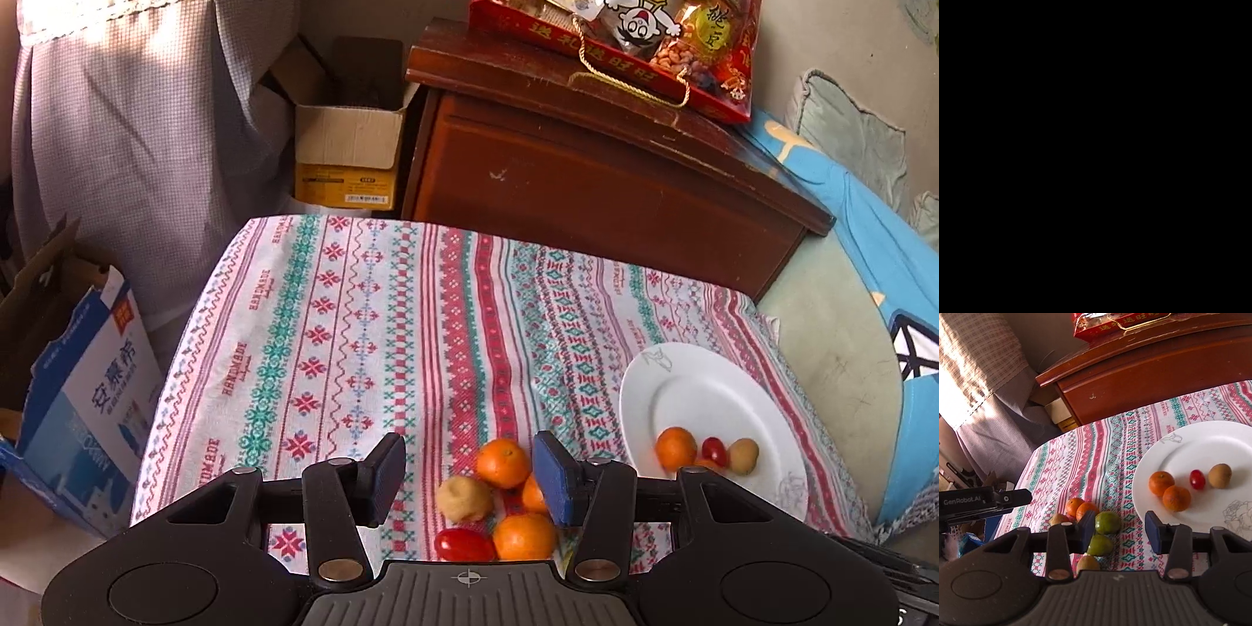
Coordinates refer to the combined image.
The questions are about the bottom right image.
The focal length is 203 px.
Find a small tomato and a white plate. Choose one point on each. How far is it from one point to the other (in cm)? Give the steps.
Small tomato: pixel (1197, 479), depth ≈ 22.3 cm
White plate: pixel (1242, 459), depth ≈ 22.8 cm
Offset across the image ≈ 7.5 cm
Depth offset = 22.8 - 22.3 = 0.5 cm
Straight-line distance = √(offset across the image² + depth offset²) = √(7.5² + 0.5²) = 7.5 cm
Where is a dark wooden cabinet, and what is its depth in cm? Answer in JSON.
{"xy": [1161, 366], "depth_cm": 34.3}
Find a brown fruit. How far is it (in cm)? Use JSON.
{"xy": [1219, 475], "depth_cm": 20.9}
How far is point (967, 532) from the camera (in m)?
0.481
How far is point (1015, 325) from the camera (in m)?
0.609
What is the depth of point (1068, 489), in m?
0.328
